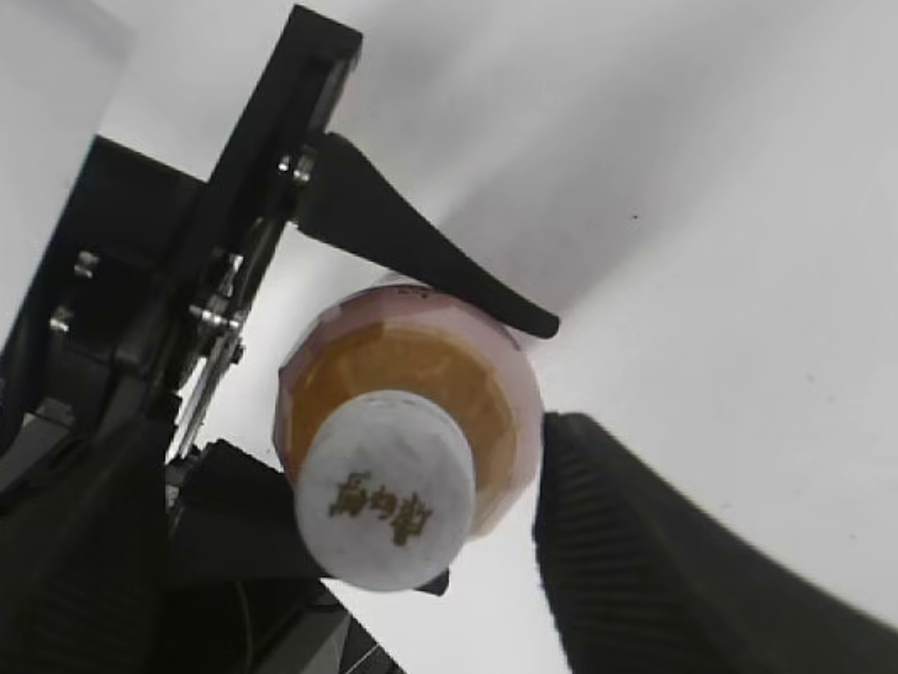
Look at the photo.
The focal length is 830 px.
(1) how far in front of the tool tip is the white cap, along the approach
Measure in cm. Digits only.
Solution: 1.1
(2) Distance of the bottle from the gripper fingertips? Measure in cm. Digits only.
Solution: 2.4
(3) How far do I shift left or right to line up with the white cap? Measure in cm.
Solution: right 0.5
